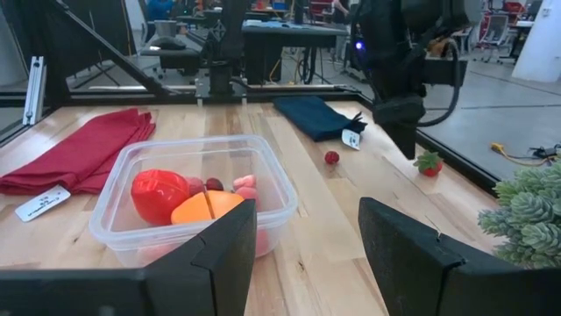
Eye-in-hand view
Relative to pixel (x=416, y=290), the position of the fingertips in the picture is higher.
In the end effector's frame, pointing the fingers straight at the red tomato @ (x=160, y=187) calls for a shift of 13.5 cm left and 7.3 cm down.
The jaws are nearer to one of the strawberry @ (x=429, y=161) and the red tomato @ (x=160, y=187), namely the red tomato.
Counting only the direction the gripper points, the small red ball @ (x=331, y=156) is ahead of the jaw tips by 33.2 cm.
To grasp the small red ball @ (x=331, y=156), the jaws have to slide right.
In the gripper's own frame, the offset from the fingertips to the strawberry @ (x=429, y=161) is 21.8 cm right, 10.2 cm down and 31.3 cm forward.
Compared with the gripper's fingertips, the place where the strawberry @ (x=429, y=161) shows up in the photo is higher.
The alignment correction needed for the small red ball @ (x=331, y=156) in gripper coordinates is 6.9 cm right and 10.0 cm down.
